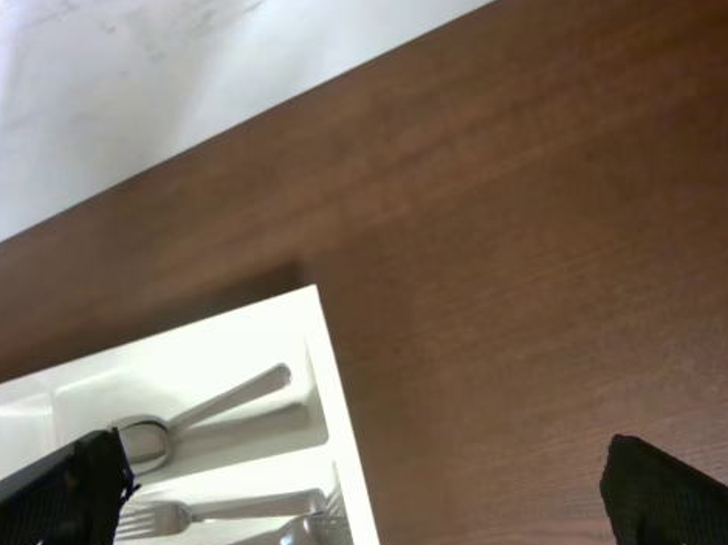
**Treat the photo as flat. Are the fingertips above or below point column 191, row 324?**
In the photo, the fingertips are below point column 191, row 324.

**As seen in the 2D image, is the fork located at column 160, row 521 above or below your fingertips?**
The fork located at column 160, row 521 appears below the fingertips in the 2D image.

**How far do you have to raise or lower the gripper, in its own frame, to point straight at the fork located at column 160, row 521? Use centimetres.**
Move 30.3 centimetres down.

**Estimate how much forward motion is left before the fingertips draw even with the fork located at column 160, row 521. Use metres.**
The fork located at column 160, row 521: 0.231 metres.

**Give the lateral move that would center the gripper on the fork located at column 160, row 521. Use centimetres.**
For the fork located at column 160, row 521: 17.5 centimetres left.

